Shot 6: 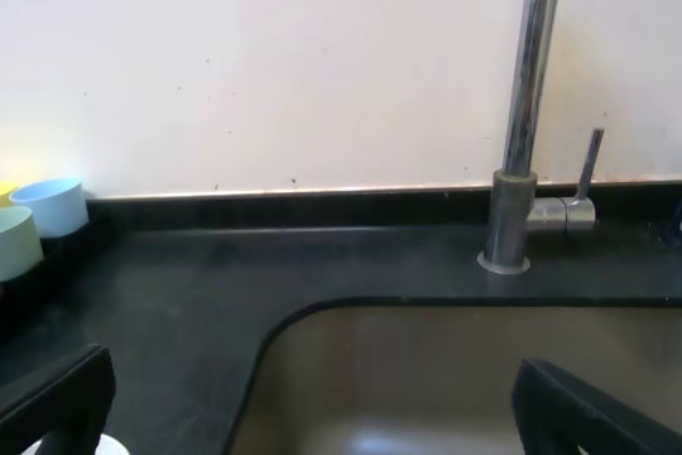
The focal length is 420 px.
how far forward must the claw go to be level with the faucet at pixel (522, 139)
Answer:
about 0.273 meters
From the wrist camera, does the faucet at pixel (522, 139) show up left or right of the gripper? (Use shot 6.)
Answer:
right
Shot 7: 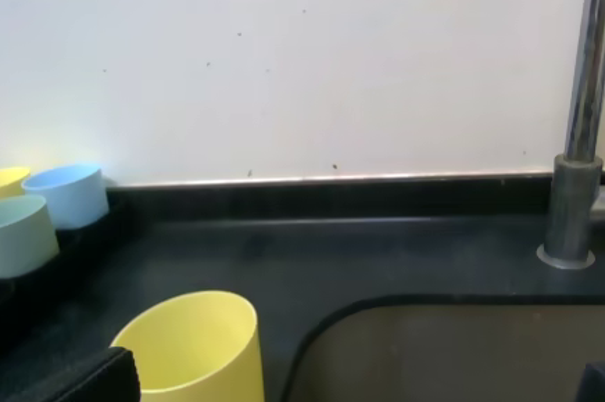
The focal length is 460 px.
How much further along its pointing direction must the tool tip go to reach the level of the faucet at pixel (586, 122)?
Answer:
about 0.272 meters
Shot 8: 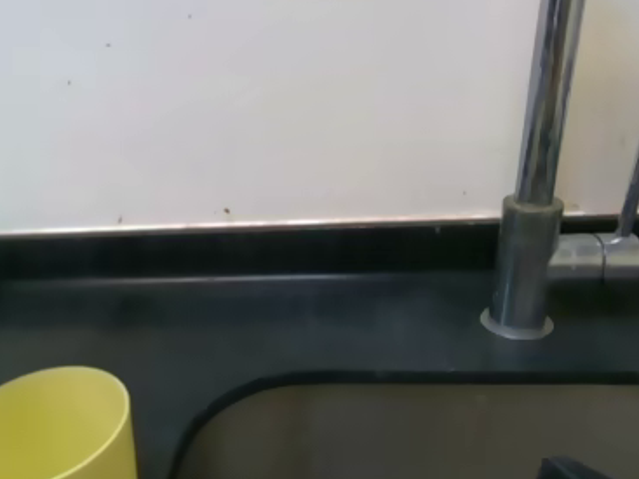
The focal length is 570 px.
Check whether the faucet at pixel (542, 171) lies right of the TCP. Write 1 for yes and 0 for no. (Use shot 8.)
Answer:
1
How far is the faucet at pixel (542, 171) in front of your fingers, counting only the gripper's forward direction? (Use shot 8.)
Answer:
about 0.273 meters
